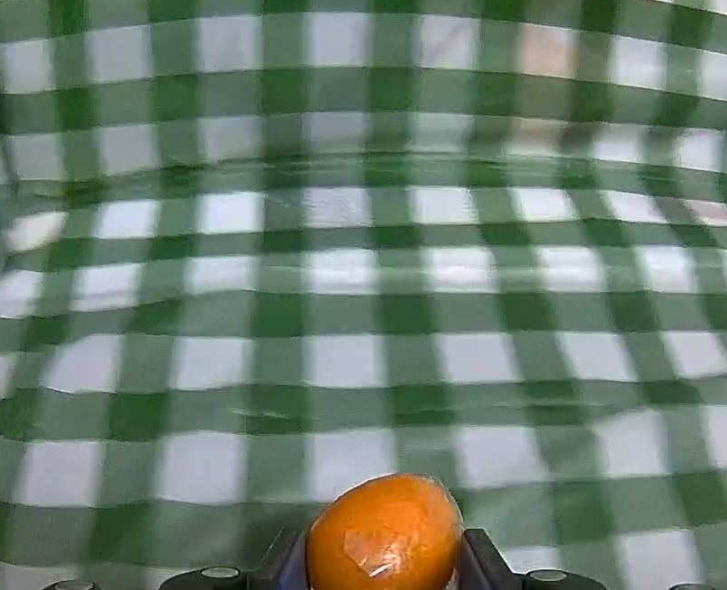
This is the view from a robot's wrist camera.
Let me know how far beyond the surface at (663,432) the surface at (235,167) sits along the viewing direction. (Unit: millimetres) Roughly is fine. 113 mm.
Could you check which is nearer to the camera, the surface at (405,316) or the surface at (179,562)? The surface at (179,562).
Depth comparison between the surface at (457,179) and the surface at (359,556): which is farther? The surface at (457,179).
